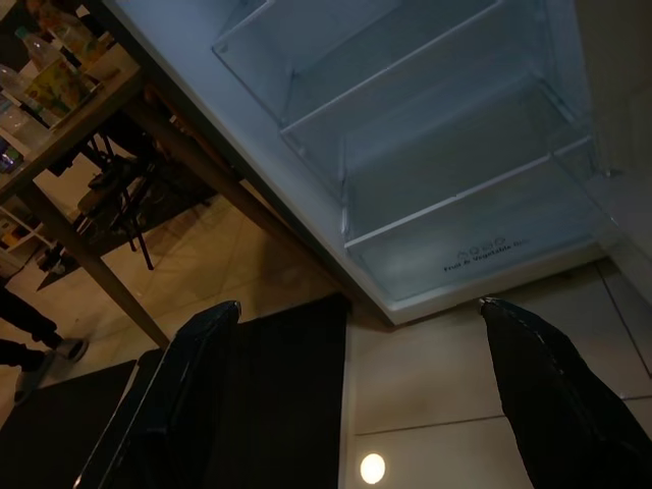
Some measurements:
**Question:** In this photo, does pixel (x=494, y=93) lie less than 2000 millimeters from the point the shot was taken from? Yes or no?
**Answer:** Yes

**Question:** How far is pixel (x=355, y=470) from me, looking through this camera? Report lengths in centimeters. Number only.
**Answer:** 77.6

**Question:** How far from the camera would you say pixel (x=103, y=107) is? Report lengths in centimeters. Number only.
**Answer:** 77.1

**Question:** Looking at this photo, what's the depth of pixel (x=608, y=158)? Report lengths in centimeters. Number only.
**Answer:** 48.5

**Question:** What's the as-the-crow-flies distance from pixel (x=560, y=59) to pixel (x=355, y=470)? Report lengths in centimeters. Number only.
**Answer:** 77.0

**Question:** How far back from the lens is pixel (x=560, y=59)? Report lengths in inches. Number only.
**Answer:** 22.5

